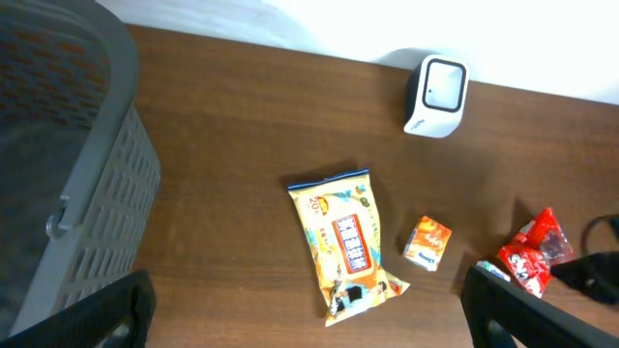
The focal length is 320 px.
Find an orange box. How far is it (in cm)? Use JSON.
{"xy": [427, 245], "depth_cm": 51.6}
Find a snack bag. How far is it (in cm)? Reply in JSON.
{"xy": [334, 201], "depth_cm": 49.8}
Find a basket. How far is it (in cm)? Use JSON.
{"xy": [65, 56], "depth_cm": 30.6}
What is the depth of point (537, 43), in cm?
54.7
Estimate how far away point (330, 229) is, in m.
0.48
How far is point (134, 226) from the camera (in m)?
0.40
